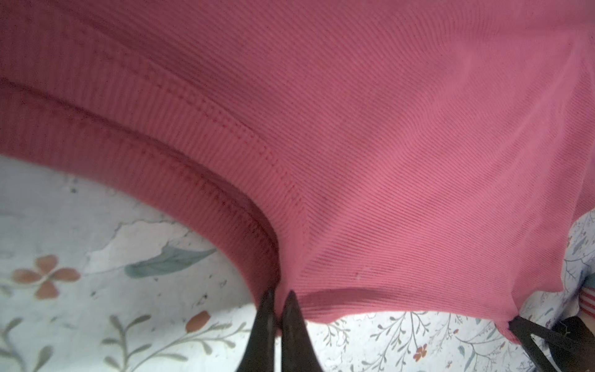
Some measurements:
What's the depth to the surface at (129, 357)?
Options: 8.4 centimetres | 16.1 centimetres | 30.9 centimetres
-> 8.4 centimetres
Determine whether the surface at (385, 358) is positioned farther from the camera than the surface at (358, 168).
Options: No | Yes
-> Yes
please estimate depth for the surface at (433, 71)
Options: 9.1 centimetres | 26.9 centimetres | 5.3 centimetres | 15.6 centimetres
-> 9.1 centimetres
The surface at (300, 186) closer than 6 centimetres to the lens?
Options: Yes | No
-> No
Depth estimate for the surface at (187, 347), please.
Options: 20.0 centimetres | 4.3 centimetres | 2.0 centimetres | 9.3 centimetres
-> 9.3 centimetres
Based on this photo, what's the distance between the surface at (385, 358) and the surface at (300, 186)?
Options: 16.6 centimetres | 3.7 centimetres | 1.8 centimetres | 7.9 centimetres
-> 16.6 centimetres
